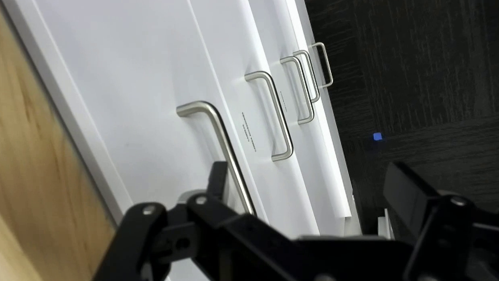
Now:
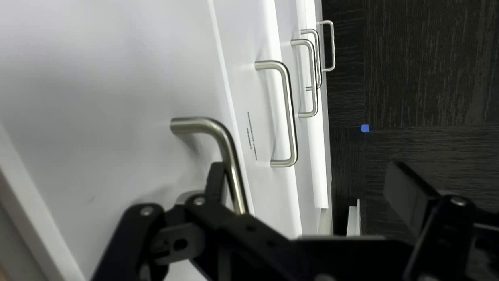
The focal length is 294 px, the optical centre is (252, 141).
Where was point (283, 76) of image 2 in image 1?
[268, 82]
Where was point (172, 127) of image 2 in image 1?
[178, 112]
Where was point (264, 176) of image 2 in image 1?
[267, 168]
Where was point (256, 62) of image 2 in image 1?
[245, 75]
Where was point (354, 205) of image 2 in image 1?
[383, 215]
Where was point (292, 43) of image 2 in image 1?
[281, 61]
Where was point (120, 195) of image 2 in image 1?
[144, 149]
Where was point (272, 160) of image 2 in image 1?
[272, 155]
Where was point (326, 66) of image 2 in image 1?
[326, 82]
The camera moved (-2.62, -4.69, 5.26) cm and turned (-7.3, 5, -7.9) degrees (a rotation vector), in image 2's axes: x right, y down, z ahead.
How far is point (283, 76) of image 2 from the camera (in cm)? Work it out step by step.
In image 1: (268, 82)
Lens distortion: small
With the camera's turn undone = (268, 82) rotated by (7.3, -5, 7.9) degrees = (253, 43)
Parallax in y = 43 - 76 = -33 px
Pixels from centre = 43 - 141 = -98 px
Depth = (focal length × move down - pixels from centre × move ahead) / parallax = (294 × (-4.69) - (-98) × 5.26) / (-33) = (-1378.86 - (-515.48)) / (-33) = -863.38 / (-33) = 26.2 cm
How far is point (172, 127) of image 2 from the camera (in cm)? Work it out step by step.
In image 1: (178, 112)
Lens distortion: small
With the camera's turn undone = (178, 112) rotated by (7.3, -5, 7.9) degrees = (156, 60)
Parallax in y = 60 - 127 = -67 px
Pixels from centre = 60 - 141 = -81 px
Depth = (focal length × move down - pixels from centre × move ahead) / parallax = (294 × (-4.69) - (-81) × 5.26) / (-67) = (-1378.86 - (-426.06)) / (-67) = -952.8 / (-67) = 14.2 cm
